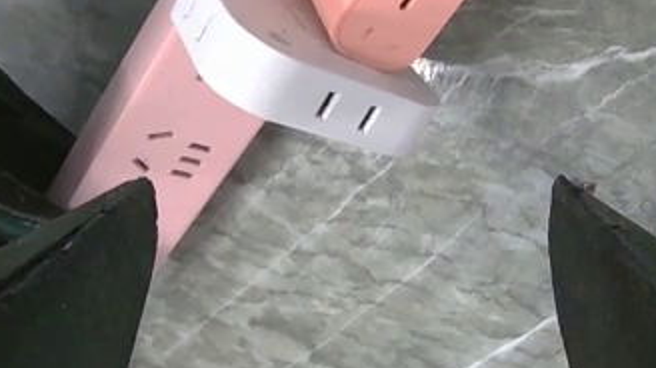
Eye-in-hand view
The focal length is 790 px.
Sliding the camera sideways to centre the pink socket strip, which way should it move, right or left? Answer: left
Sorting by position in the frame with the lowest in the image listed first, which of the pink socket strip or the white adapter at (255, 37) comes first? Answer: the pink socket strip
